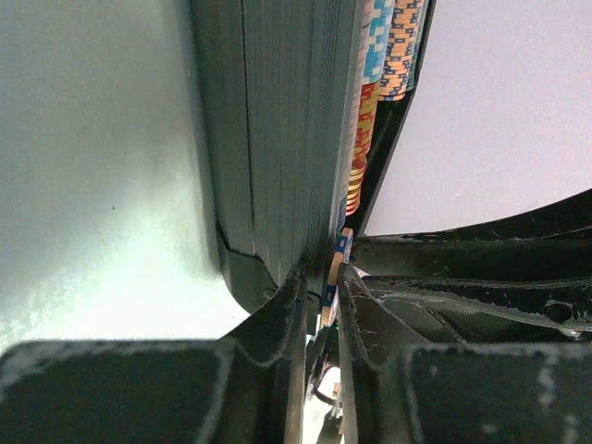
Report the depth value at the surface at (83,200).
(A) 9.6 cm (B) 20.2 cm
A

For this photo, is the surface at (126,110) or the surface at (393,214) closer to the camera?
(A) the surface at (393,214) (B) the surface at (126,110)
B

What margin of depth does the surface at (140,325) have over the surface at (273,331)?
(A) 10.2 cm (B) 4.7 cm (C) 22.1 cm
B

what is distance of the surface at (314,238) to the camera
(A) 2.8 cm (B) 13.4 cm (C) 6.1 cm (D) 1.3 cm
B

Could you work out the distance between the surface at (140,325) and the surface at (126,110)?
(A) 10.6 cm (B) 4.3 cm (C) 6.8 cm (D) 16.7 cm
C

